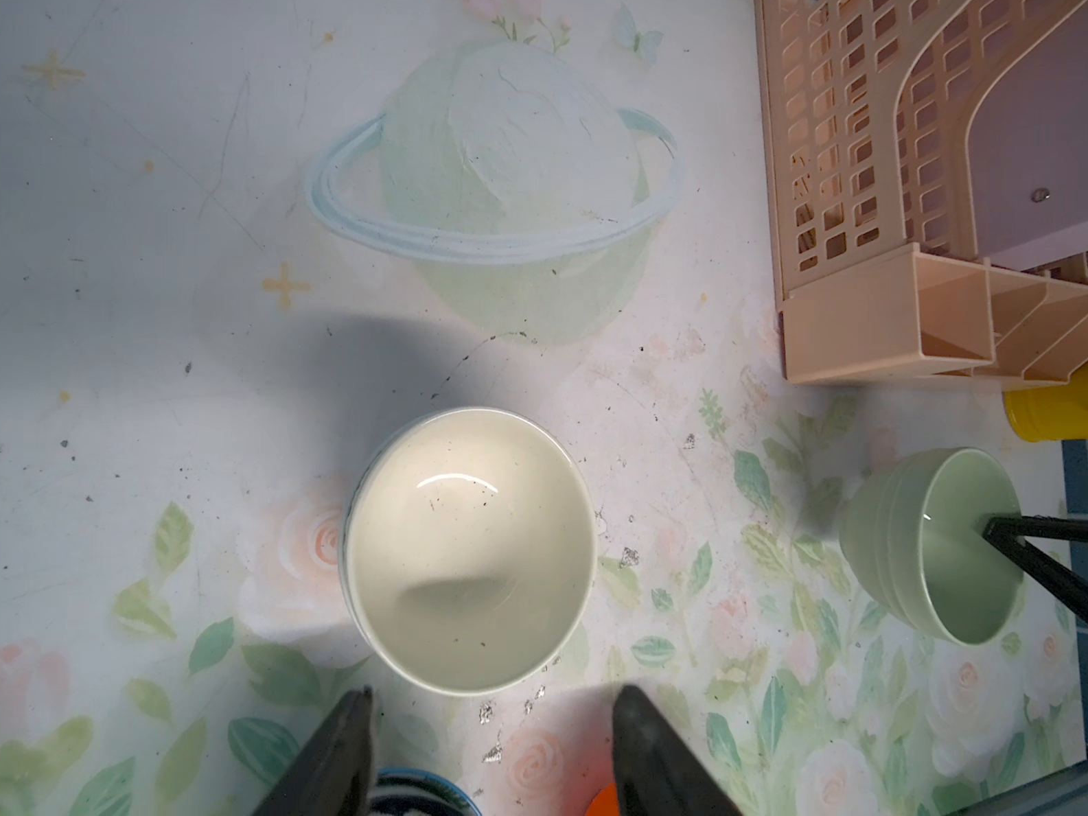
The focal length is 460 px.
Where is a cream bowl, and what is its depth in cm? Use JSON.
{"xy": [469, 548], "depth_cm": 26.2}
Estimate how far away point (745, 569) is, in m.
0.352
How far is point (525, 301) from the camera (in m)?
0.301
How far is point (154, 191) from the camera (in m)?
0.234
